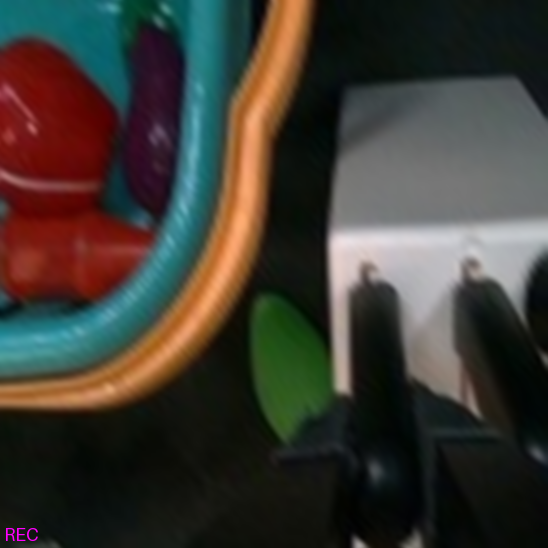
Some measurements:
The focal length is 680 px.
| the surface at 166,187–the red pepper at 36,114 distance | 5.2 centimeters. |
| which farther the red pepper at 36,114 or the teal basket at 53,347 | The red pepper. |
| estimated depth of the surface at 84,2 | 32.4 centimeters. |
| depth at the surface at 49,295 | 28.7 centimeters. |
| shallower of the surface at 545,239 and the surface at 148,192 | The surface at 545,239. |
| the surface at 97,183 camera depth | 28.8 centimeters. |
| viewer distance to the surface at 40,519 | 30.2 centimeters. |
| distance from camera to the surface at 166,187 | 28.0 centimeters. |
